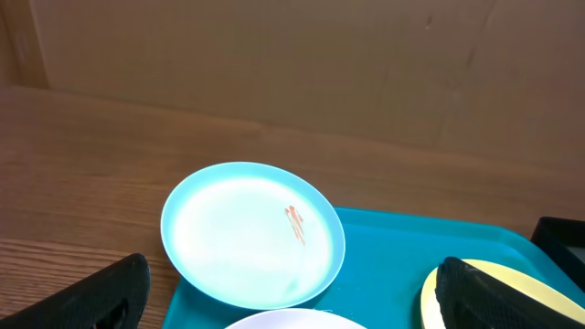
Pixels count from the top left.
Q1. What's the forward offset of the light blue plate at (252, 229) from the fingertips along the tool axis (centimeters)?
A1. Close to 18.9 centimetres.

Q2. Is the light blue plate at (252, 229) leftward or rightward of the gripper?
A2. I'd say left.

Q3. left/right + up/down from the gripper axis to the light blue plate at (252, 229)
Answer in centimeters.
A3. It's 4.5 centimetres left and 13.3 centimetres down in the gripper's frame.

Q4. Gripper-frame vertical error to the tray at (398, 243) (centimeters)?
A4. The up/down move of the end effector in its own frame that lines it up with the tray at (398, 243) is 16.9 centimetres down.

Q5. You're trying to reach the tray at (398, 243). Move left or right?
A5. Right.

